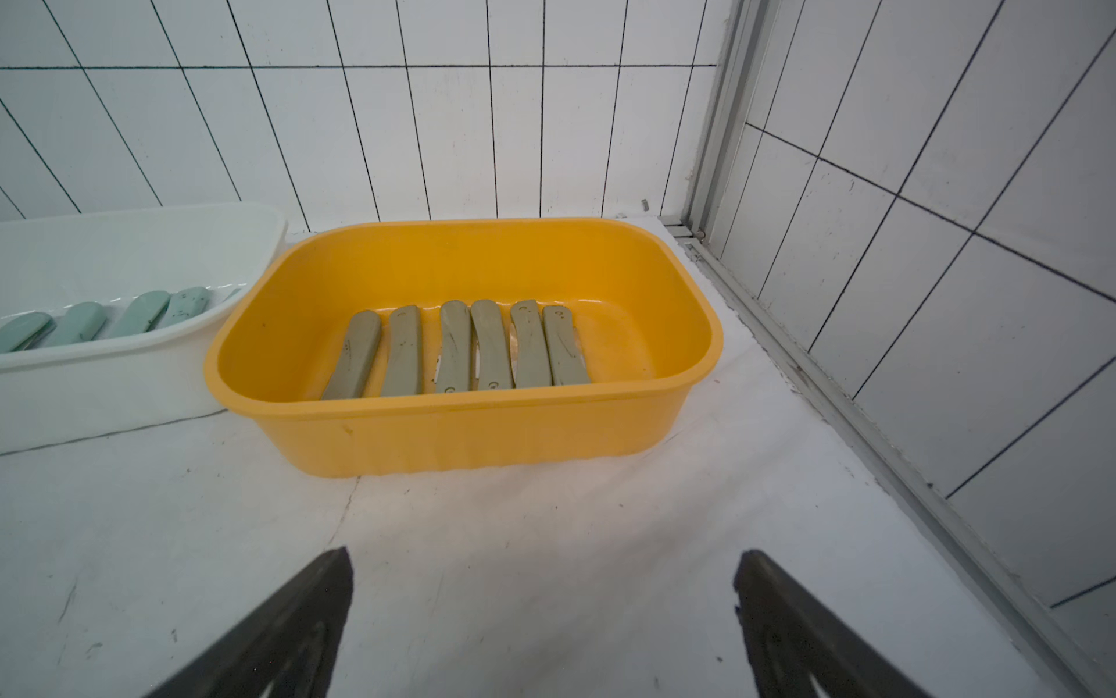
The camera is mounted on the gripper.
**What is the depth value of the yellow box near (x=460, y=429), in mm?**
176 mm

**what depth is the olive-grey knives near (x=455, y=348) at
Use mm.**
256 mm

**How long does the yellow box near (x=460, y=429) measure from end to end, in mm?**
233 mm

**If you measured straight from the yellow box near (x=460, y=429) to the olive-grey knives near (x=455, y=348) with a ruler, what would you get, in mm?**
89 mm

